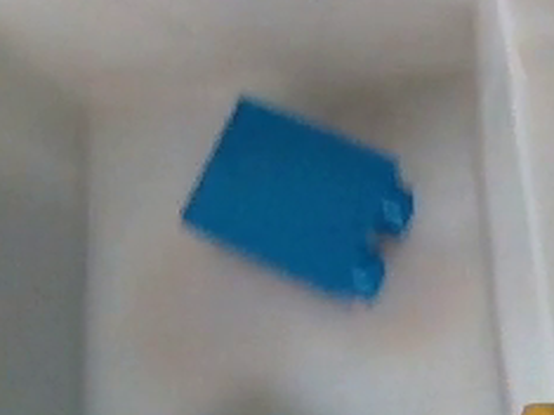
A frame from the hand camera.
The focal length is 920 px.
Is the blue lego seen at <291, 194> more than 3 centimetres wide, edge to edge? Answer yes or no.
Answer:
Yes
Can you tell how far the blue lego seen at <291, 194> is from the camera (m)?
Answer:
I'd estimate 0.196 metres.
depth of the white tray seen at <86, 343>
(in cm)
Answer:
Its depth is about 22.4 centimetres.
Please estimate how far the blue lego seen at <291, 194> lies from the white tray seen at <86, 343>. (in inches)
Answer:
Somewhere around 2.7 inches.
